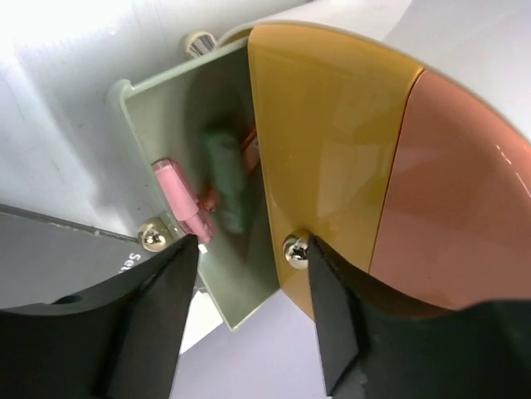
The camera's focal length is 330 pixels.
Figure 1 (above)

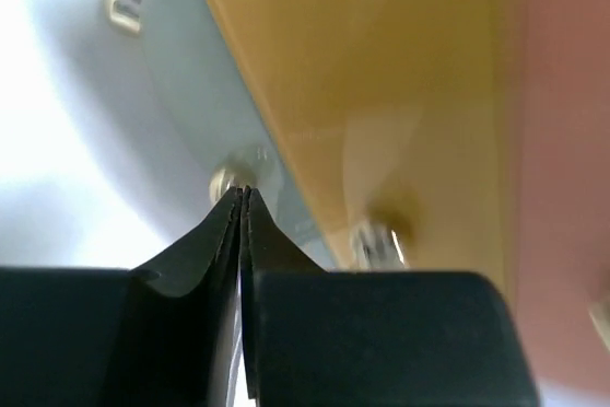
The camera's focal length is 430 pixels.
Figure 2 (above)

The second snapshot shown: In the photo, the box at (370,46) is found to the right of the gripper.
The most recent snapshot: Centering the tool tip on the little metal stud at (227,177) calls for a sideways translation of 1 cm left.
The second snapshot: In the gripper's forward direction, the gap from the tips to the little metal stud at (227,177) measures 4 cm.
